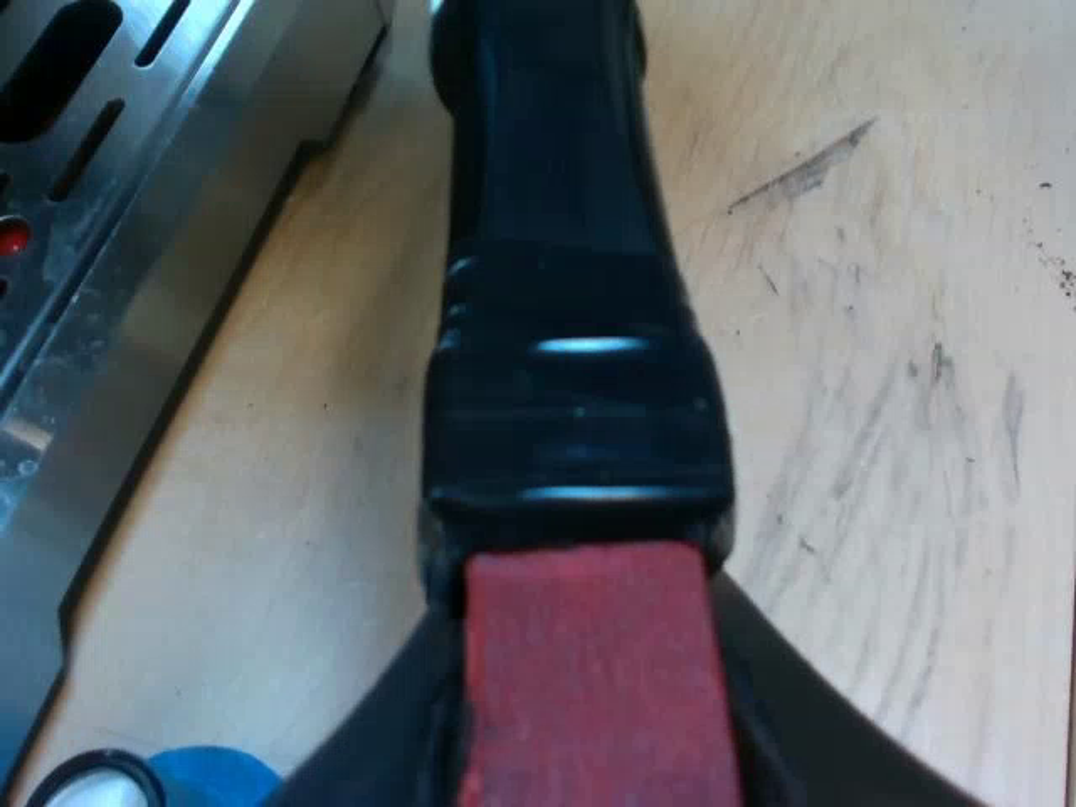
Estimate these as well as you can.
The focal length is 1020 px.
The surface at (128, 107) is 5.6 cm above the tabletop.
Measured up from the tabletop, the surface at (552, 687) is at 16.9 cm.
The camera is 25.1 cm above the tabletop.
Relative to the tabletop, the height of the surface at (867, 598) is 0.0 cm.
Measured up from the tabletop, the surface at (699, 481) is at 17.0 cm.
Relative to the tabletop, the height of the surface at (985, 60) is 0.0 cm.
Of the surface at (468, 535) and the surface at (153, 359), the surface at (153, 359) is lower.
